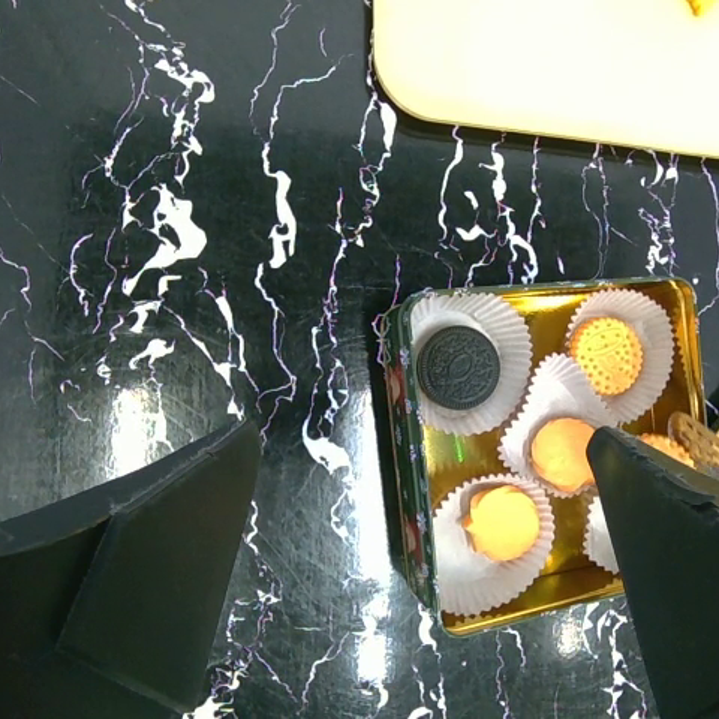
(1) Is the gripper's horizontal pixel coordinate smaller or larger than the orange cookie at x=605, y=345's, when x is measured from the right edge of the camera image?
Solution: Larger.
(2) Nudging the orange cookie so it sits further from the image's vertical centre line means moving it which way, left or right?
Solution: Right.
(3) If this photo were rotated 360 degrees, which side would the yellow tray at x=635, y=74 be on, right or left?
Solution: Right.
